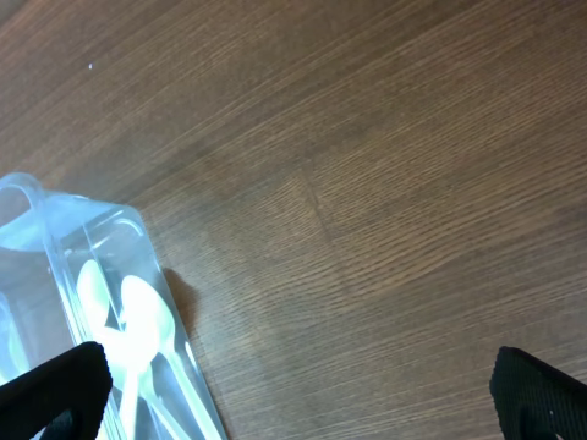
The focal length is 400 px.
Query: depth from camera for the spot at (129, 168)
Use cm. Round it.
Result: Maybe 33 cm.
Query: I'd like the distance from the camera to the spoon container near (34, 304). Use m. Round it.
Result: 0.36 m, roughly.
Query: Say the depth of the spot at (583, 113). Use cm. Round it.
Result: The depth is 22 cm.
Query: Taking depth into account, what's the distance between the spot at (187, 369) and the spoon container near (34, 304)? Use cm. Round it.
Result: I get 17 cm.
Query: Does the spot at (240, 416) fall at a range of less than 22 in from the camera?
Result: yep
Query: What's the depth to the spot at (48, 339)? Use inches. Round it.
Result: Looks like 14 in.
